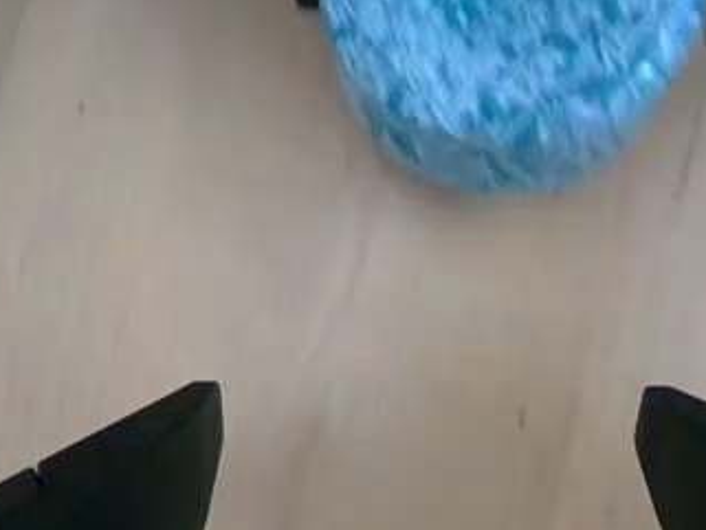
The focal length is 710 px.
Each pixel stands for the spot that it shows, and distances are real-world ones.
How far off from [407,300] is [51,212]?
0.270 ft

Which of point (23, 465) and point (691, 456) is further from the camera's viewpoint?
point (23, 465)

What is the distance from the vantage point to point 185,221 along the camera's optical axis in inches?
6.15

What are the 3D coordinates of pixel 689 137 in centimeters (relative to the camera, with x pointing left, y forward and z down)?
(-7.0, 14.7, -2.6)

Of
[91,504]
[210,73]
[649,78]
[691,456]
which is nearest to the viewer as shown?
[91,504]

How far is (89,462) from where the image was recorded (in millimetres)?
76

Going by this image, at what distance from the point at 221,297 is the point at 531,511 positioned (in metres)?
0.076

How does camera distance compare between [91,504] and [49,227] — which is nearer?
[91,504]

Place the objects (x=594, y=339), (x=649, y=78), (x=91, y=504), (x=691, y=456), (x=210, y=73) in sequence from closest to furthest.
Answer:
(x=91, y=504), (x=691, y=456), (x=649, y=78), (x=594, y=339), (x=210, y=73)

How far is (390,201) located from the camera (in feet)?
0.497

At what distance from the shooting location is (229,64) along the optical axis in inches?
6.41

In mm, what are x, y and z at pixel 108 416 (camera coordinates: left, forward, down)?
(51, 149, 32)

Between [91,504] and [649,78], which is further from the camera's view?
[649,78]

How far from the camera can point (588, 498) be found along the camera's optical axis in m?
0.134

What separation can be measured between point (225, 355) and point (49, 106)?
73 millimetres

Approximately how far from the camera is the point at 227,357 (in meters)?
0.148

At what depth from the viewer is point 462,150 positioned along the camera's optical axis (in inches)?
4.70

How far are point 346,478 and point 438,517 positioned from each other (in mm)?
20

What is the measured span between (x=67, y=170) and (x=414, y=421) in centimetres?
9.6

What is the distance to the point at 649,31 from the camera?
0.112 m

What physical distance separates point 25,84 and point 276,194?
6.7 cm

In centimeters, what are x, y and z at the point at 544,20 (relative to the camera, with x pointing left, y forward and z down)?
(-3.1, 11.5, -3.9)

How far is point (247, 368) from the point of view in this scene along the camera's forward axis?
0.147 m
